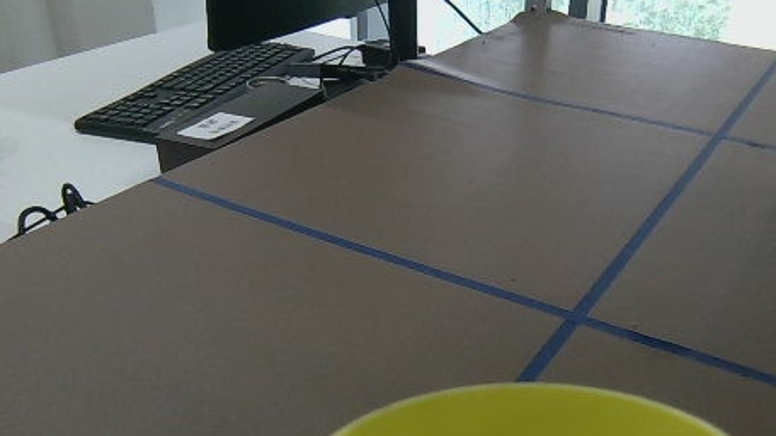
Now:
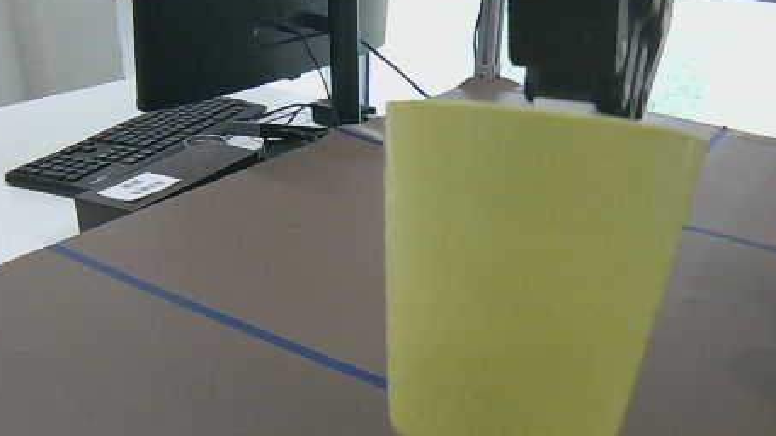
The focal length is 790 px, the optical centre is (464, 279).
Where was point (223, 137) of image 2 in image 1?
[283, 78]
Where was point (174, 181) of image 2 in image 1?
[248, 120]
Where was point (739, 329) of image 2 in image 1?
out of view
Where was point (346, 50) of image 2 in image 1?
out of view
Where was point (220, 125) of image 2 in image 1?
[276, 68]
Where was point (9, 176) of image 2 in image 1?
[78, 124]
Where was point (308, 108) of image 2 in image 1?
[357, 50]
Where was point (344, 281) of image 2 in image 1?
[441, 204]
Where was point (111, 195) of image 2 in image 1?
[190, 134]
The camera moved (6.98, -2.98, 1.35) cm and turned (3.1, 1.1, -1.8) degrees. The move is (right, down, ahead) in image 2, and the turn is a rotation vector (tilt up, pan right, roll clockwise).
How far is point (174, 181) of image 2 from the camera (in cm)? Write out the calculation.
Same point in image 1: (248, 120)
Lens distortion: small
With the camera's turn undone = (248, 120) rotated by (-3.1, -1.1, 1.8) degrees = (238, 156)
Disparity in x = 238 − 174 = 64 px
Pixels from centre = 238 − 464 = -226 px
Depth = (focal length × move right − pixels from centre × move ahead) / disparity = (790 × 6.98 − (-226) × 1.35) / 64 = (5514.2 − (-305.1)) / 64 = 5819.3 / 64 = 90.9 cm
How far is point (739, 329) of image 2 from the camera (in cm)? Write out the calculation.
Same point in image 1: out of view, so can't triangulate
Depth by eye ≈ 63.5 cm
